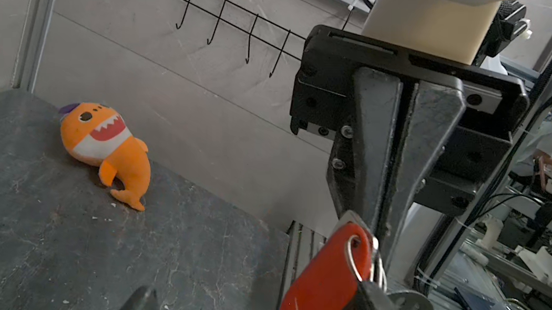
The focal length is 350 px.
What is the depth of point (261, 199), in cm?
82.3
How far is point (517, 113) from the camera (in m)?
0.156
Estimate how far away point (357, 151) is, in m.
0.139
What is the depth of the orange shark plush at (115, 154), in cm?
64.6
